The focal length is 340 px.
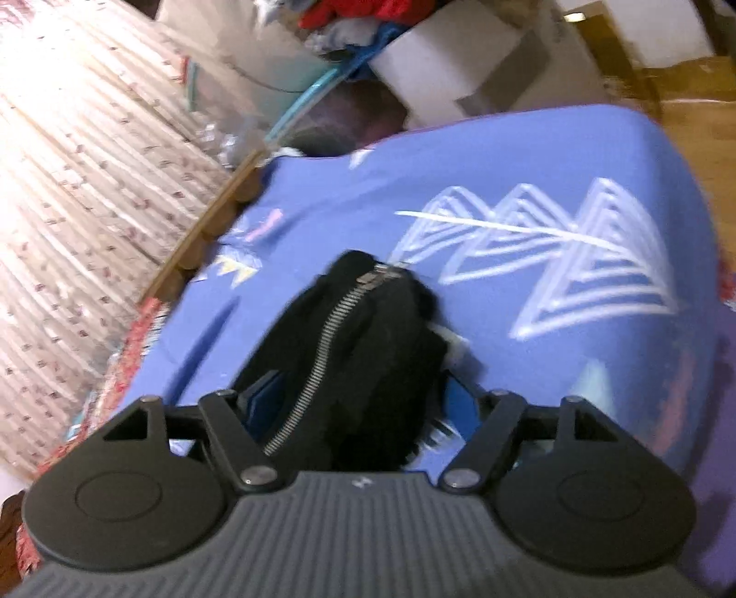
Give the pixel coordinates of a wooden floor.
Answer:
(698, 105)

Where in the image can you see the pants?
(349, 341)

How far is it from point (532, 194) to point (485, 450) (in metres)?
0.17

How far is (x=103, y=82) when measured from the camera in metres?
0.97

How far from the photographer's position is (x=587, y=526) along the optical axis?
0.04 metres

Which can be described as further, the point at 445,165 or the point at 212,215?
the point at 212,215

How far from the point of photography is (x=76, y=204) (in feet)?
3.42

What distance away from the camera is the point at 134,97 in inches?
42.31

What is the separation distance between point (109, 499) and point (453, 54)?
42.9 cm

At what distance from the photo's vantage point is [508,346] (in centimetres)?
13.4

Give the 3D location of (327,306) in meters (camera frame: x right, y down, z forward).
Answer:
(-0.018, 0.009, 0.198)

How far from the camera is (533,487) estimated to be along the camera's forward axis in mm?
49

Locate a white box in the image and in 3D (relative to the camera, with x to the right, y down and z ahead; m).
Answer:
[440, 59], at (0.092, -0.260, 0.311)

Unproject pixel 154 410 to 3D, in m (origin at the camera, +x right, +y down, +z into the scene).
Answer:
(-0.053, 0.031, 0.073)

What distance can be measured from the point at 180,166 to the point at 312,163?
3.284ft

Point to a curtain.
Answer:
(69,207)

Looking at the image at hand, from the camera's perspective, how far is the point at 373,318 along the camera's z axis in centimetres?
17.4

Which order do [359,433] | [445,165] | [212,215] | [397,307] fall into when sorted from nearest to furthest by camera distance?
1. [359,433]
2. [397,307]
3. [445,165]
4. [212,215]

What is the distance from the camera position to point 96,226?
1.11 meters

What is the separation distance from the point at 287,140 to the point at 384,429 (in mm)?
676
